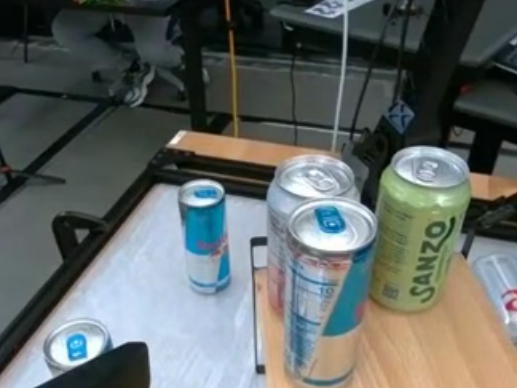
Operator: To help someone find the silver can at 78,340, should I tell them to look left of the green can at 426,179 in the image?
(a) yes (b) no
Robot: (a) yes
Operator: Supposing the image were spun a quarter turn four times, would the silver can at 78,340 lie to the right or left of the green can at 426,179?
(a) right (b) left
Robot: (b) left
Operator: Measuring distance in pixels from the image's bottom edge, which of the silver can at 78,340 or the green can at 426,179 is closer?
(a) the green can (b) the silver can
Robot: (b) the silver can
